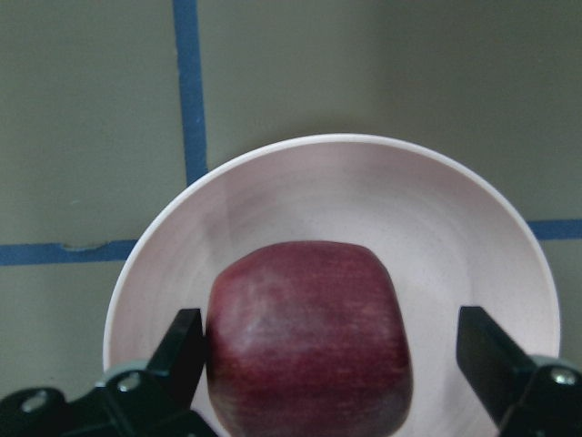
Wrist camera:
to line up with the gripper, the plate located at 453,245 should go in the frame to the left.
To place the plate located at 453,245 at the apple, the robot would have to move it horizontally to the left in the image.
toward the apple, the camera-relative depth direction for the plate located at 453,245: closer
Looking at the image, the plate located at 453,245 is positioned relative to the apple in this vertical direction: up.
